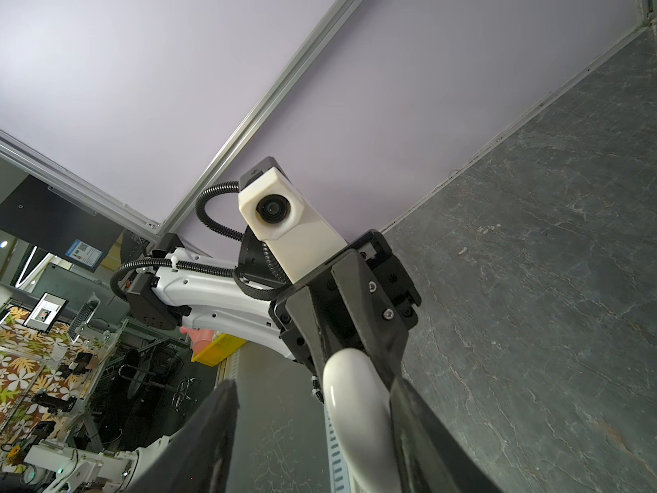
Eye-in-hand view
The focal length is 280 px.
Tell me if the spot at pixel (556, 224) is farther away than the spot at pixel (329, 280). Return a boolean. true
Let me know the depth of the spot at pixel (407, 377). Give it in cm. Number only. 47.4
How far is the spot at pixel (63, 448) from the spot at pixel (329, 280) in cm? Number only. 93.8
